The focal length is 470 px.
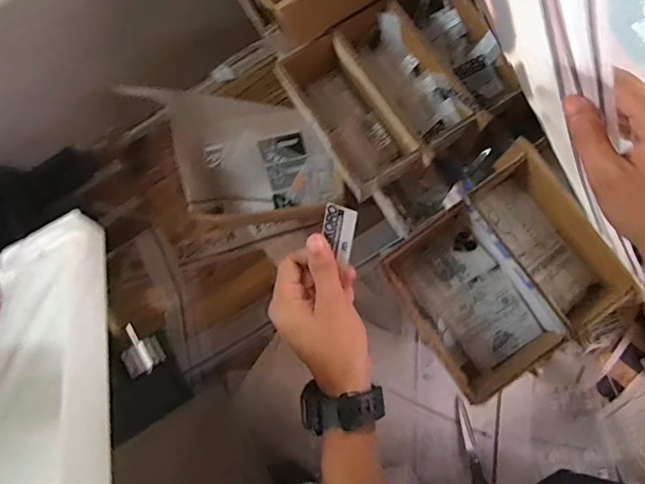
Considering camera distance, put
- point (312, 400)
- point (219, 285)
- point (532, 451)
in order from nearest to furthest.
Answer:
point (312, 400)
point (532, 451)
point (219, 285)

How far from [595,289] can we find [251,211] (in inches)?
18.20

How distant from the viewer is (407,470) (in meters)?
0.639

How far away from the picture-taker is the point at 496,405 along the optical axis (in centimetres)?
64.4

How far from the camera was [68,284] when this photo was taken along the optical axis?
413 mm

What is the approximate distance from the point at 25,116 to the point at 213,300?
0.367 meters

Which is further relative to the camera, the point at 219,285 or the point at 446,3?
the point at 219,285

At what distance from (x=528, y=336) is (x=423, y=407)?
0.259 meters

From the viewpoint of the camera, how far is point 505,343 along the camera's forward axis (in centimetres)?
44.8

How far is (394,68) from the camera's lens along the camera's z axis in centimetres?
49.2

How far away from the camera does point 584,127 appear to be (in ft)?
0.948

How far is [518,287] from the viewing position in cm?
45.2

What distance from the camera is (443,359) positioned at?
41.1cm

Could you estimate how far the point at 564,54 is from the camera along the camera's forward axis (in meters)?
0.287

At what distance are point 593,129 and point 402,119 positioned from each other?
0.191 metres

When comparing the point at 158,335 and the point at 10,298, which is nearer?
the point at 10,298

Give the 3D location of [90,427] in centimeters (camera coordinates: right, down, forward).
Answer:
(-15.3, 12.2, 34.4)

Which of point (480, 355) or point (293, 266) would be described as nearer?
point (293, 266)

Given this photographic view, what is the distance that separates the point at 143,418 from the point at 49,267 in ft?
0.749

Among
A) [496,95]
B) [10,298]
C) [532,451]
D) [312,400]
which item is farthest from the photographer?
[532,451]

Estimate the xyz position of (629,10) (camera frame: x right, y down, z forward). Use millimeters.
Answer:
(297, -224, 414)

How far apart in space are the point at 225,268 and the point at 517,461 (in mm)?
487

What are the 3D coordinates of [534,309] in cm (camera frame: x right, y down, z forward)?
(20.9, 6.6, 45.0)
